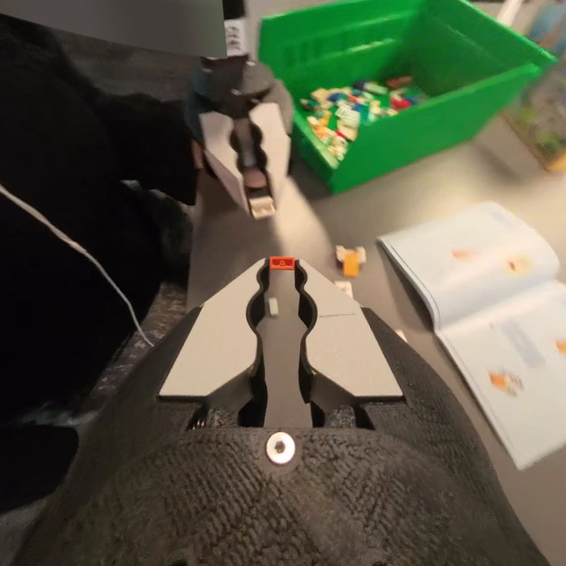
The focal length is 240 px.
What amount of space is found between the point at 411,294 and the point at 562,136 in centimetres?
32.7

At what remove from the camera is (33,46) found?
21.7cm

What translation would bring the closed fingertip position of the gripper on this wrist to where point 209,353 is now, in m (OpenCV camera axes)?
(-0.023, 0.036, -0.077)

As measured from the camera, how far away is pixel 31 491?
253 mm

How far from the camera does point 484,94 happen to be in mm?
270

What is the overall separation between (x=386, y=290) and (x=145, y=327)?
328 millimetres

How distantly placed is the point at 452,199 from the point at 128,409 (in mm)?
405

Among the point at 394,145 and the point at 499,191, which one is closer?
the point at 394,145

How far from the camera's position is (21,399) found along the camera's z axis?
9.88 inches

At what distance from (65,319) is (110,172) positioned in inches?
6.64

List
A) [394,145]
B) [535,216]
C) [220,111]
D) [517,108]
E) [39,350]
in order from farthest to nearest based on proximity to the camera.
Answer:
[517,108] > [535,216] > [394,145] > [39,350] > [220,111]

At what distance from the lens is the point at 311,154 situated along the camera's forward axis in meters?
0.294

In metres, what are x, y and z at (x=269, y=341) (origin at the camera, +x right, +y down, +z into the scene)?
(-0.013, 0.060, 0.242)

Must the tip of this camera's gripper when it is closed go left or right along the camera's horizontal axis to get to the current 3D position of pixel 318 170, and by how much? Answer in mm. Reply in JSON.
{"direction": "right", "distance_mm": 45}

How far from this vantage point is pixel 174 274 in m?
0.407

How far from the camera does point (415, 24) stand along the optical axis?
14.69 inches

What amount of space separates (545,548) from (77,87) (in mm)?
638

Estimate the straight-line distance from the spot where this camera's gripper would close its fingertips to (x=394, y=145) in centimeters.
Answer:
23.0

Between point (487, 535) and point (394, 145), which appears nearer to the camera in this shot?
point (487, 535)

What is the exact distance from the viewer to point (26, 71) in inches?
7.98

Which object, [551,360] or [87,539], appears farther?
[551,360]

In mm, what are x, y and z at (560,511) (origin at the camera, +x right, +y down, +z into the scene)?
(232, 191, 199)

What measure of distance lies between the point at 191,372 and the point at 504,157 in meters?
0.510

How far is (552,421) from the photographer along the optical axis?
0.727 ft

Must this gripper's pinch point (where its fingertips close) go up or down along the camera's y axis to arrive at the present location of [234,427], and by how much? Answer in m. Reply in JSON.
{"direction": "down", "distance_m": 0.046}

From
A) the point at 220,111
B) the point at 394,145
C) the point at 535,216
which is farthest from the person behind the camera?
the point at 535,216

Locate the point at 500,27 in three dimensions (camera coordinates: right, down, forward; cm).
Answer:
(27.7, -32.6, 30.3)
